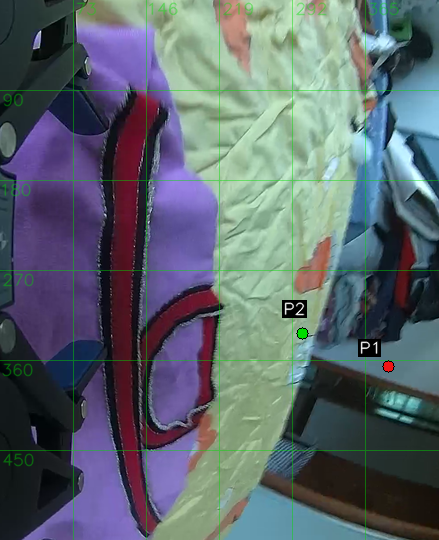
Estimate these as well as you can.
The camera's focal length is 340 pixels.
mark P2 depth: 0.56 m.
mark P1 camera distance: 2.09 m.
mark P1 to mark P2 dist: 1.95 m.
